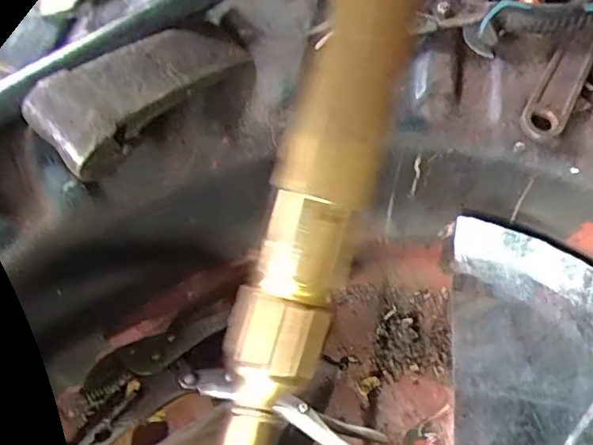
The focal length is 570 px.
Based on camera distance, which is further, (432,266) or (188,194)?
(432,266)

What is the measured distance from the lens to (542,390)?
0.428 metres

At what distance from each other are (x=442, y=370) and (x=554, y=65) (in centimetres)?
25.0

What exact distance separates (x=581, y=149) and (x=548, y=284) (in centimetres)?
11.7

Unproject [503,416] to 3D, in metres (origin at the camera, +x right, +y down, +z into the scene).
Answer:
(0.151, 0.142, 0.415)

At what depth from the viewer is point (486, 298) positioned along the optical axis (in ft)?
1.516

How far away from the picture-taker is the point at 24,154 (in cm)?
39.5

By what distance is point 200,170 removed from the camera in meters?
0.404

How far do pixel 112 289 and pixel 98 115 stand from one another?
5.49 inches

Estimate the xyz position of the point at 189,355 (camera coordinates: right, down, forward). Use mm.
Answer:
(-80, 100, 426)

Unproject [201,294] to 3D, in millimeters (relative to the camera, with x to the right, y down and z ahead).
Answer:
(-81, 61, 482)

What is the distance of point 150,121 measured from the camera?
386mm

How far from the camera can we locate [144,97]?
1.252ft

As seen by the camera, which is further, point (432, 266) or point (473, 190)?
point (432, 266)

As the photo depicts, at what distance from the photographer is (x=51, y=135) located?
0.370 metres

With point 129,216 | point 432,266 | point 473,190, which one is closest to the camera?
point 129,216

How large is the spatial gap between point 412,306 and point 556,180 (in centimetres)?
15.9

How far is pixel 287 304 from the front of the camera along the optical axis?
171mm

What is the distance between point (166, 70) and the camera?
0.395 metres

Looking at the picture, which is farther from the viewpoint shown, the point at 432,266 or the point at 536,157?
the point at 432,266

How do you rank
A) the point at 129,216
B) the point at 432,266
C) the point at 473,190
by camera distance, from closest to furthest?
the point at 129,216
the point at 473,190
the point at 432,266

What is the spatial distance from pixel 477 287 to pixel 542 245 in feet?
0.199

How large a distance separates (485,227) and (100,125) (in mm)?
300
